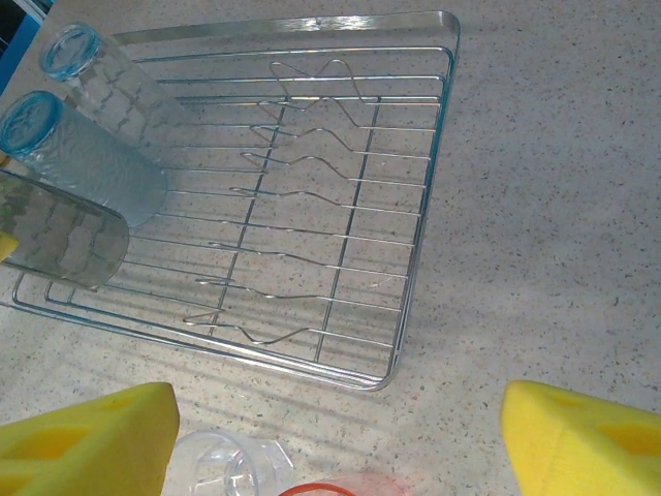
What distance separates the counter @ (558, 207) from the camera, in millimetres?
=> 357 millimetres
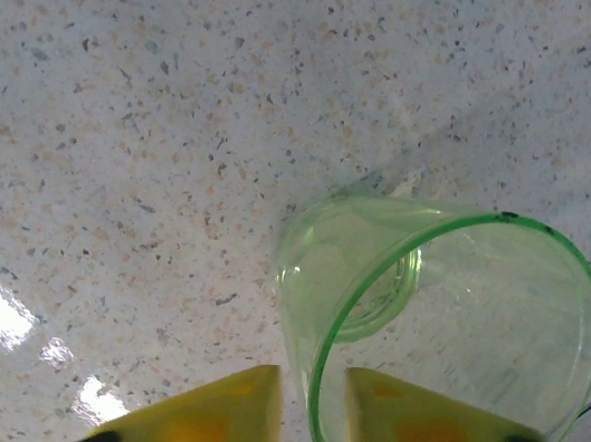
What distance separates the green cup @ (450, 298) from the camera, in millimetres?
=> 180 millimetres
